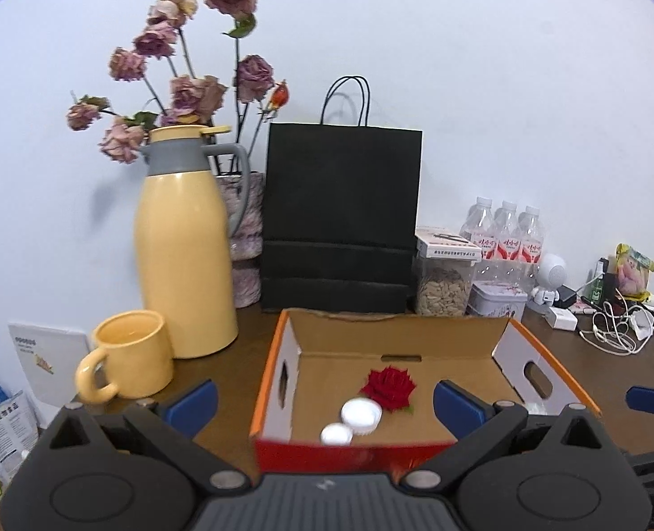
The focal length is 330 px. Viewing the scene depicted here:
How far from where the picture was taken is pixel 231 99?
0.575 m

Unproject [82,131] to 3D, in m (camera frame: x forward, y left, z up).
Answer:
(0.582, 0.570, 0.338)

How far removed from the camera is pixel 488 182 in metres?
0.619

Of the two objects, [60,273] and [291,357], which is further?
[60,273]

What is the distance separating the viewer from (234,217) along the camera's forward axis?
0.415 metres

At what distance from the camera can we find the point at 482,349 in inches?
17.31

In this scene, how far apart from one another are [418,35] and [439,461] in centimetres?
71.5

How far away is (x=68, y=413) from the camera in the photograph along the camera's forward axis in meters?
0.069

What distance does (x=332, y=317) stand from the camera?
0.426 m

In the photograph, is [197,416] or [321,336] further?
[321,336]

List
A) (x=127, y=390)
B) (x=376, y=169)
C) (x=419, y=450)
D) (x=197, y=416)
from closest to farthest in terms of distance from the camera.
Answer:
(x=197, y=416) → (x=419, y=450) → (x=127, y=390) → (x=376, y=169)

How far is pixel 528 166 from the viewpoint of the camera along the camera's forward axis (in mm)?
603

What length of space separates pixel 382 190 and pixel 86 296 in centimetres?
75.8

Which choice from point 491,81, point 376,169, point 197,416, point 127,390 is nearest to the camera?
point 197,416

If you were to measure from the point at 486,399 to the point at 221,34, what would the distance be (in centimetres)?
78.2

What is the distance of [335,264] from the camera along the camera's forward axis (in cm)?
55.8

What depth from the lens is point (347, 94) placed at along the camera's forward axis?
1.898 ft

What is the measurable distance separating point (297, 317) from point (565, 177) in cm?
67.6

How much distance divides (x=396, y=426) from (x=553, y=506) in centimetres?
30.5

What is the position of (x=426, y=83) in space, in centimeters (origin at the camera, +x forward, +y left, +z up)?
(56.6, -19.4, 36.6)

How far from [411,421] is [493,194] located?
0.510 m

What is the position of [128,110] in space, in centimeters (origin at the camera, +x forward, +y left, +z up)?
(57.5, 42.7, 35.3)

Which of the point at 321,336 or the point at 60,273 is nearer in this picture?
the point at 321,336
